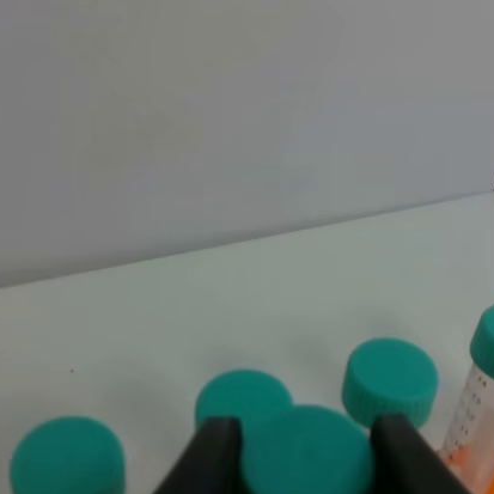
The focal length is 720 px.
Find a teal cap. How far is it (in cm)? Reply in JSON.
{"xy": [66, 473], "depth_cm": 14.1}
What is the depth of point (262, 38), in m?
0.342
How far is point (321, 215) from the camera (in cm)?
43.4
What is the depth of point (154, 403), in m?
0.320
